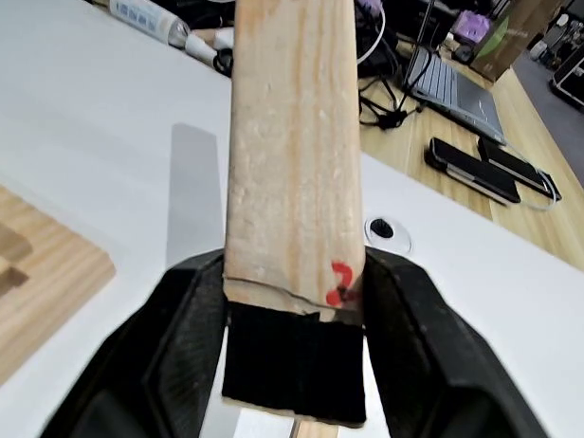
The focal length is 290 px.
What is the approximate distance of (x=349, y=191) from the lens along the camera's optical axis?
0.287 feet

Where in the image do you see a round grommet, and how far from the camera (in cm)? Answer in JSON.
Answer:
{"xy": [385, 228], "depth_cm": 30.9}

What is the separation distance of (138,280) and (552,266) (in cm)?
48.4

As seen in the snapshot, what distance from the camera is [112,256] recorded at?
0.643ft

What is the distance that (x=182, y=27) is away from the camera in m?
0.39

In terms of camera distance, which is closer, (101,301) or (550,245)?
(101,301)

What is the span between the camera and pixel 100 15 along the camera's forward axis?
38.0 cm

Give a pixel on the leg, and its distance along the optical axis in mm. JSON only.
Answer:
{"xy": [293, 134], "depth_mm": 92}

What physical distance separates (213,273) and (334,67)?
0.08 metres

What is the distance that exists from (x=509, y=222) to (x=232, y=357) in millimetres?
481

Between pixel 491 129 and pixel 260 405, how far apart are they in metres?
0.74

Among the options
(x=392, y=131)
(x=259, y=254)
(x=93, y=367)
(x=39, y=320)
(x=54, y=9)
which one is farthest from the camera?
(x=392, y=131)

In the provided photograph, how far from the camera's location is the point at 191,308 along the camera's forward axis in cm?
6.3

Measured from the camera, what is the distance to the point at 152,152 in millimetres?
266

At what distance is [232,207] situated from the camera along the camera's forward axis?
8.7cm

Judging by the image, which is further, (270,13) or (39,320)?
(39,320)

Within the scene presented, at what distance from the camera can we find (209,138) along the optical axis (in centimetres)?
30.5

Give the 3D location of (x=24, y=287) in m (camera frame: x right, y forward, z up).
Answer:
(-0.139, 0.148, -0.036)

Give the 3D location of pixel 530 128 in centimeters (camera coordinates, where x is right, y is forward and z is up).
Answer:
(62.5, 76.1, 23.6)
